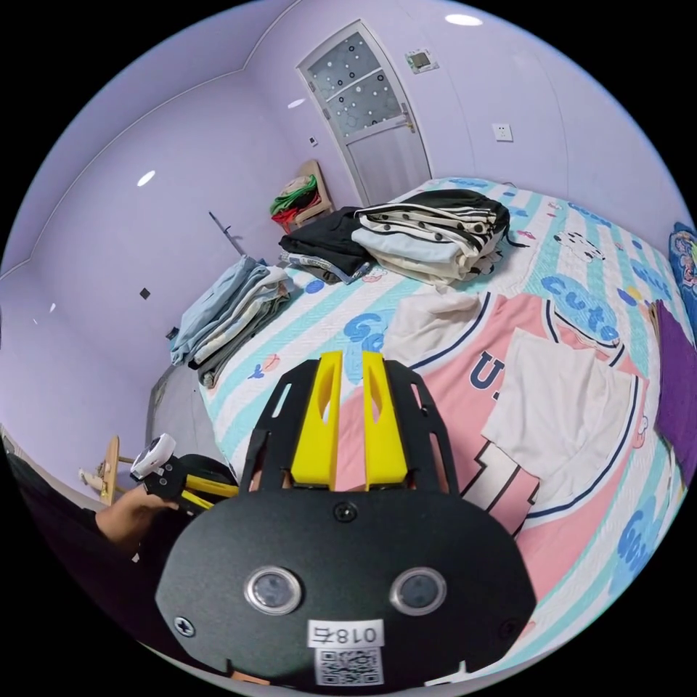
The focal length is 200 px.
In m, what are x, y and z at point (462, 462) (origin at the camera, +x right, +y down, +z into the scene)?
(0.128, 0.123, 0.196)

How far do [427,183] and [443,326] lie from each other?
1.05 metres

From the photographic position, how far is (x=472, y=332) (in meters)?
0.28

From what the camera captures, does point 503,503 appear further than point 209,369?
No

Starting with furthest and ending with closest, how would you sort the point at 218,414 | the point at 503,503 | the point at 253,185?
1. the point at 253,185
2. the point at 218,414
3. the point at 503,503

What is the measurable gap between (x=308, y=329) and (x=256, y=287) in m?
0.17

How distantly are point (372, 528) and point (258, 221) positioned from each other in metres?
2.34

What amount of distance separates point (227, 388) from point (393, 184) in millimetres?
1574

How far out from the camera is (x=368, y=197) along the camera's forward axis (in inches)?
54.70

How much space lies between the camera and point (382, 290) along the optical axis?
421 mm

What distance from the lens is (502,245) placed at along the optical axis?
1.185 ft

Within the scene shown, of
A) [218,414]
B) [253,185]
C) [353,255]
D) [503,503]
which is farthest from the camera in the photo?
[253,185]

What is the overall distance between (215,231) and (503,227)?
2.19 m

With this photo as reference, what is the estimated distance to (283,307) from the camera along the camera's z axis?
1.653ft

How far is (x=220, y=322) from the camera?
0.43 meters

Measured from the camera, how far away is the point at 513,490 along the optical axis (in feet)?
0.50

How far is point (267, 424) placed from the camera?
0.241 feet

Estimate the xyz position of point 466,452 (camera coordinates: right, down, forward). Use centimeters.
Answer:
(13.4, 11.3, 20.0)

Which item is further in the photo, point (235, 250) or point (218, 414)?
point (235, 250)

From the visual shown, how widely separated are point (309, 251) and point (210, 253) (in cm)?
177.9

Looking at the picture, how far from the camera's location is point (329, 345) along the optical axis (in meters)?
0.38

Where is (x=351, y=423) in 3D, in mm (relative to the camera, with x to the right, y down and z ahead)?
(0, 92, 267)

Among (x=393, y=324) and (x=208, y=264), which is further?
(x=208, y=264)
